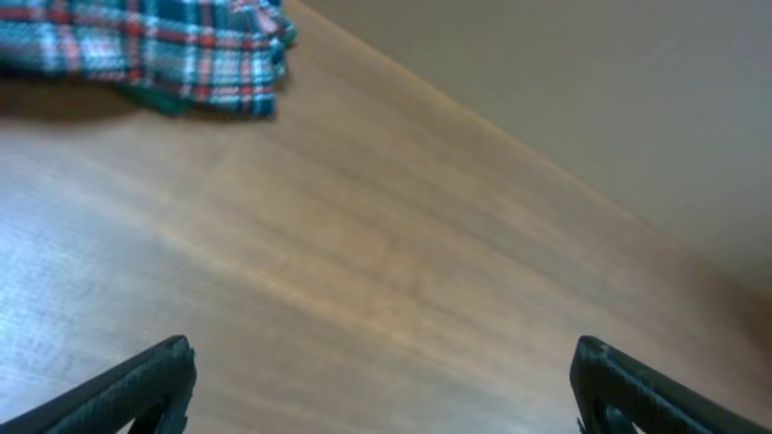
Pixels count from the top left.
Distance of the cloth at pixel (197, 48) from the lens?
Around 0.295 m.
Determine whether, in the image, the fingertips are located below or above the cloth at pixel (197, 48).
Below.
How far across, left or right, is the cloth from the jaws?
0.144 m to the left.
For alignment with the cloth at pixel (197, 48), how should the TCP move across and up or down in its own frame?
0.144 m to the left; 0.058 m up.
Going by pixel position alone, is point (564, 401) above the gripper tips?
No.
